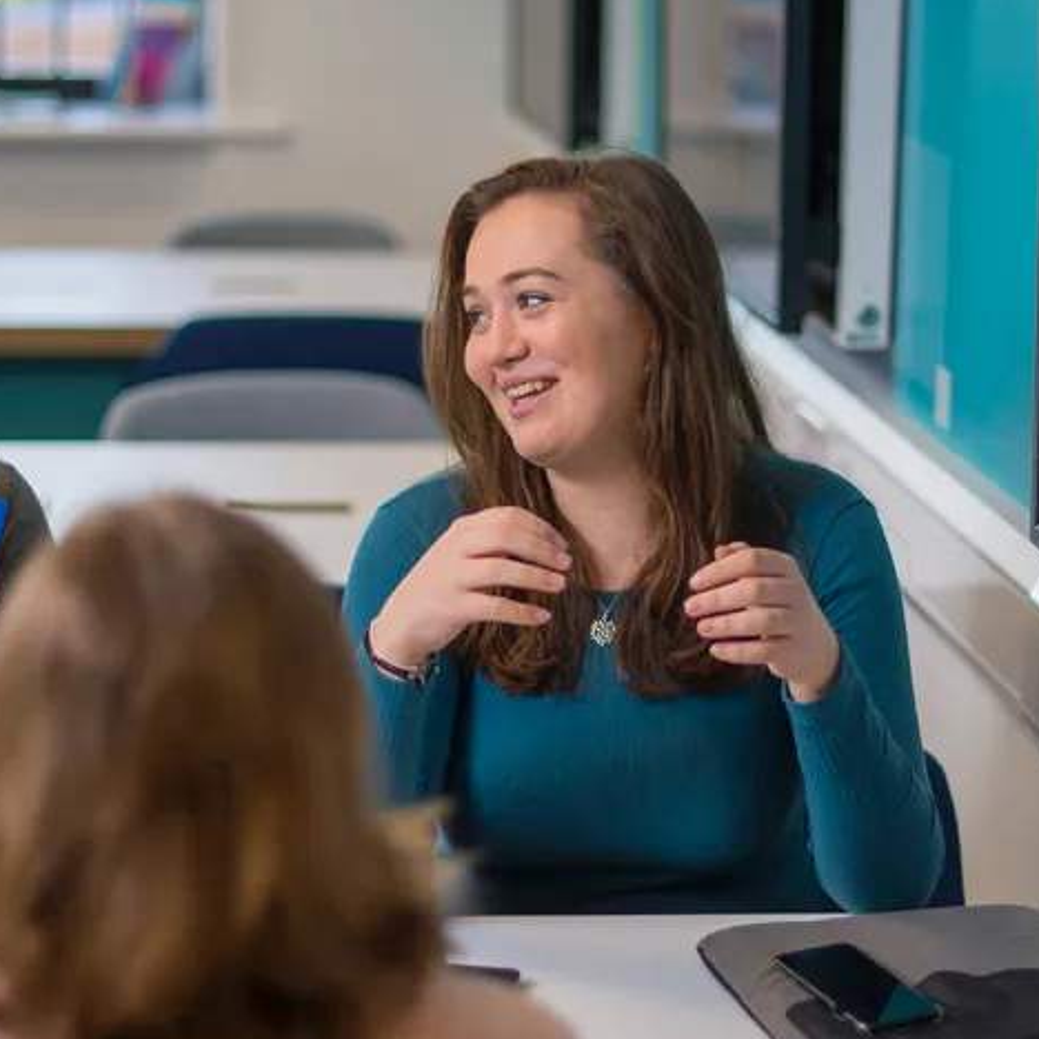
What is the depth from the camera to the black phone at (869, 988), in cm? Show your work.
Edges: (777, 957), (941, 1015)
Physical size across the line of sight ≈ 11.6 cm
Size in pixels = √((941 − 777)² + (1015 − 957)²) = 174 px
Focal length ≈ 2590 px
Distance = focal length × physical size / size in pixels = 2590 × 11.6 / 174 = 172.7 cm
